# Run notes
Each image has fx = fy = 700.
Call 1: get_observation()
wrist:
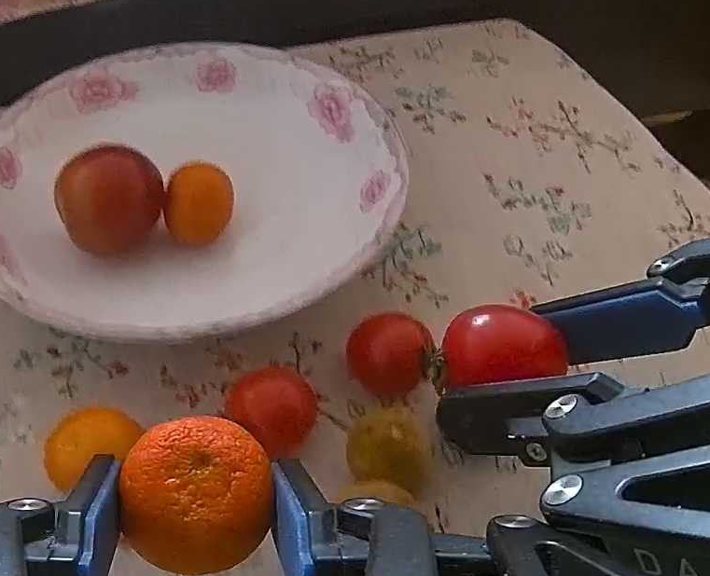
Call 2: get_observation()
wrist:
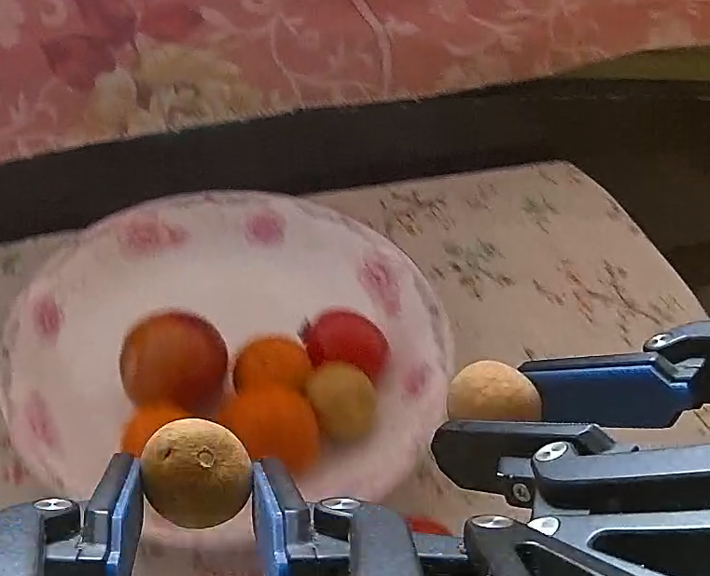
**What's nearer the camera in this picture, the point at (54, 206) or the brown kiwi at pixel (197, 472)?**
The brown kiwi at pixel (197, 472), I think.

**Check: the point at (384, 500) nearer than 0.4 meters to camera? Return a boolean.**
true

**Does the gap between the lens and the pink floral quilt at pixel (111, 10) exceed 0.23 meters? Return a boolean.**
true

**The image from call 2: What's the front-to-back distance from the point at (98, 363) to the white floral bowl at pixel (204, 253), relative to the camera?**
Something like 0.048 meters.

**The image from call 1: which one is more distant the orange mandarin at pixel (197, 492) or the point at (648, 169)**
The point at (648, 169), it's more distant.

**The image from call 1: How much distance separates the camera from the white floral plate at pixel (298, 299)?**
About 0.222 meters from the camera.

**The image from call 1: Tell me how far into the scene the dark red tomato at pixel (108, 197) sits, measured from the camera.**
Maybe 0.239 meters.

